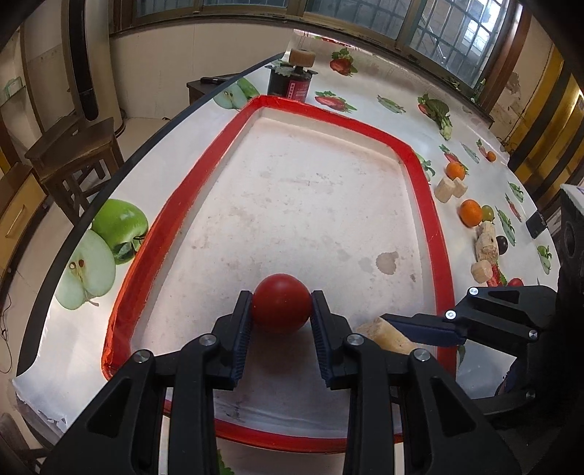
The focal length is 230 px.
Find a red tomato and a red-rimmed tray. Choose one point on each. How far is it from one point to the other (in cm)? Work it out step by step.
Red tomato: pixel (280, 300), depth ≈ 10.3 cm
Red-rimmed tray: pixel (141, 277), depth ≈ 10.6 cm
Difference in the image plane ≈ 7.7 cm
Depth difference = 10.6 - 10.3 = 0.3 cm
Total distance = √(difference in the image plane² + depth difference²) = √(7.7² + 0.3²) = 7.7 cm
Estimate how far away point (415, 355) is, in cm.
6.3
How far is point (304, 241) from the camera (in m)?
0.164
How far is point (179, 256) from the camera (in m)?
0.139
